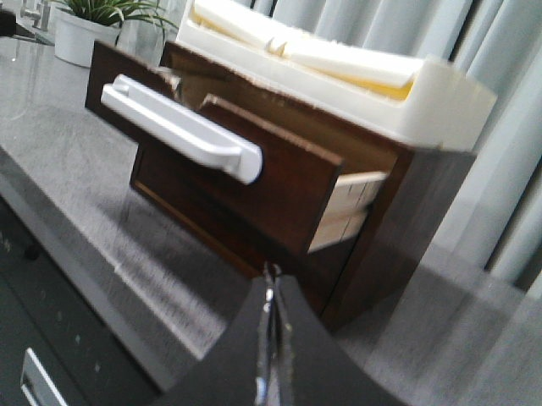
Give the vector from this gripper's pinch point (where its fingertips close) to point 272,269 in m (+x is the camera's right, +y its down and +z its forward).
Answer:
(-0.003, 0.046, 0.311)

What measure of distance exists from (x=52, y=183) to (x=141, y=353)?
250 millimetres

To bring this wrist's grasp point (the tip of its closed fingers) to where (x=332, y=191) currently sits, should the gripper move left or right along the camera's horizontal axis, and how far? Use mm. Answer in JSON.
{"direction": "right", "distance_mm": 40}

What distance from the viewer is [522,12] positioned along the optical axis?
75.2 centimetres

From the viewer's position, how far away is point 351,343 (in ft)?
1.393

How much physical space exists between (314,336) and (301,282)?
0.339 metres

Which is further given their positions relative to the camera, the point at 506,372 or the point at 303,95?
the point at 506,372

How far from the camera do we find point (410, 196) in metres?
0.397

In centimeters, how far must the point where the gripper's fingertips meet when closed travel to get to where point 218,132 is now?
23.2

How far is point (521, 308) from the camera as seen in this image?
0.673 meters

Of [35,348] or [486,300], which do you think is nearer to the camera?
[35,348]

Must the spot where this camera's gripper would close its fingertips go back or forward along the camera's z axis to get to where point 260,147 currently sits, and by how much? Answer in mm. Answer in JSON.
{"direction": "forward", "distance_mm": 199}

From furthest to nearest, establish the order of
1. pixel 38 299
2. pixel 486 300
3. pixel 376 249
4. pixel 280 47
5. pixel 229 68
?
pixel 486 300 → pixel 38 299 → pixel 229 68 → pixel 280 47 → pixel 376 249

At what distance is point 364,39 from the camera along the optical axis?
973mm

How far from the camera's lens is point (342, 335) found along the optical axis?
17.08 inches

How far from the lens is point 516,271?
76.1 cm

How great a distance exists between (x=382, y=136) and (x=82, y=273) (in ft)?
1.149

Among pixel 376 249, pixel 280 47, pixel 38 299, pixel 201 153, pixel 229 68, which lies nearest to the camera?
pixel 201 153

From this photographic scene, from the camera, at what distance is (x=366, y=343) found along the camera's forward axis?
43.5 cm

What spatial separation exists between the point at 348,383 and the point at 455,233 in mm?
822

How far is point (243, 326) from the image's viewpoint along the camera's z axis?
8.5 centimetres

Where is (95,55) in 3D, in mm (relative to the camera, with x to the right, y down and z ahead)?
(-189, -147, 442)

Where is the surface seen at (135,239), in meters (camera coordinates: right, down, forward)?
(-0.156, 0.051, 0.468)

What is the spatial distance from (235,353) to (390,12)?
95.2 cm

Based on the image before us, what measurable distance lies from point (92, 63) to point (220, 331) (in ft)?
1.019

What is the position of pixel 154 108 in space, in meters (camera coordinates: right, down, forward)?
(-0.110, -0.079, 0.381)

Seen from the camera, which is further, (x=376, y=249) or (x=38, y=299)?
(x=38, y=299)
